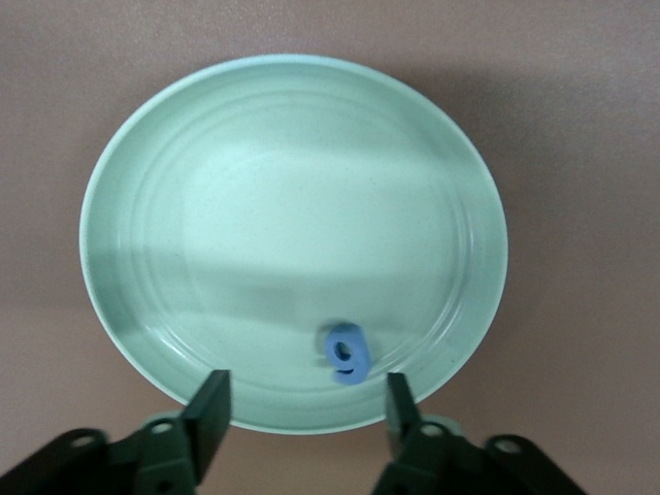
Depth estimate for the green plate at x=289, y=206, please.
Looks like 195 mm.
hey which is further back, pixel x=405, y=26 or pixel x=417, y=224
Pixel x=417, y=224 lies farther out.
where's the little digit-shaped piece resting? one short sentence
It's on the plate, near the edge closest to the gripper.
How far is pixel x=103, y=142 from where the picture was taken?
Close to 186 mm.
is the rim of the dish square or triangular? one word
Round
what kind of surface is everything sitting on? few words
plain brownish surface
Tell me the distance between pixel x=65, y=323 and the green plate at x=289, y=206.
About 150 mm apart.
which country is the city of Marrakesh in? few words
Morocco, in North Africa
